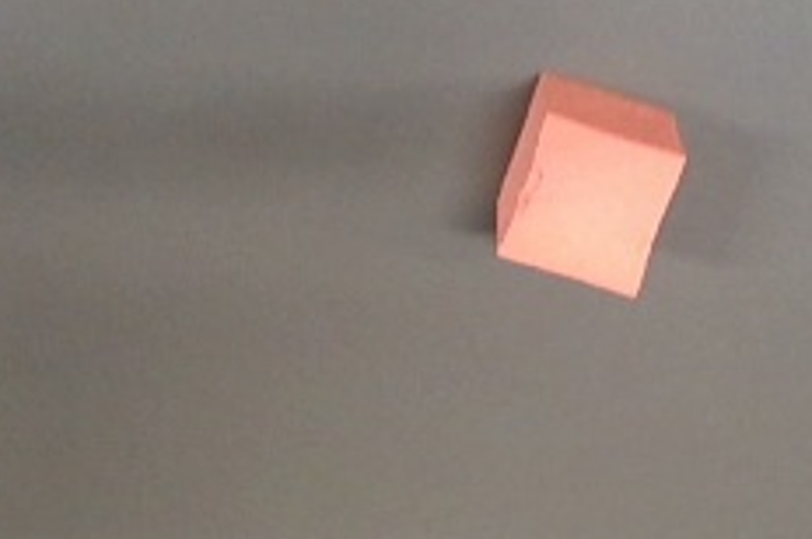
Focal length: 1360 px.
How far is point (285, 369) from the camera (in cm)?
62.6
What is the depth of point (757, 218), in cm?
59.5
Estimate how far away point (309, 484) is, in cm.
64.3
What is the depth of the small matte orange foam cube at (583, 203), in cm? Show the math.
Actual size ≈ 7.9 cm
Edges: (559, 276), (619, 97)
Apparent size = √((619 - 559)² + (276 - 97)²) = 189 px
Distance = focal length × actual size / apparent size = 1360 × 7.9 / 189 = 56.8 cm
